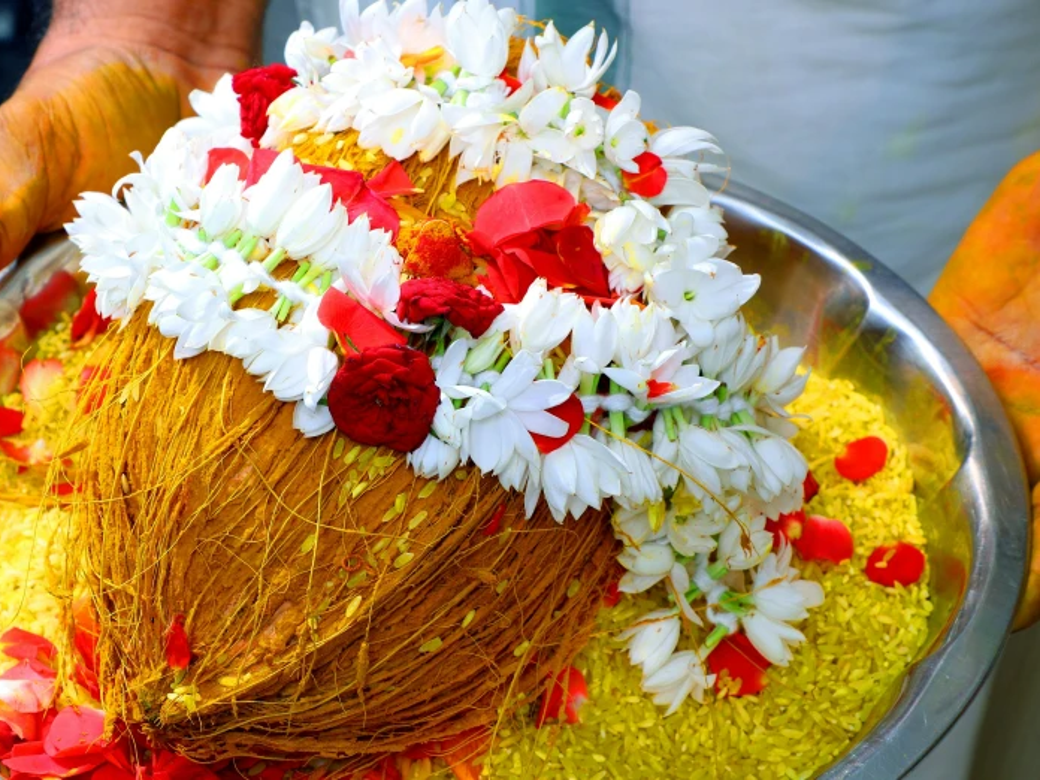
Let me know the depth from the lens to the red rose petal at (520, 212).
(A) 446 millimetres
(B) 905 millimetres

A

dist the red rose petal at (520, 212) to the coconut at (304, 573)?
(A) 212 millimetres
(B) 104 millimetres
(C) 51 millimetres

B

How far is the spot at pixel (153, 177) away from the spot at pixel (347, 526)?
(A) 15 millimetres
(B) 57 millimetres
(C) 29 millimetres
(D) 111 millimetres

D

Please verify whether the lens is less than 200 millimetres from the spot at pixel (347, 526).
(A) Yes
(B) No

B

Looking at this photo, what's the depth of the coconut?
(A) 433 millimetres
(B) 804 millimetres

A

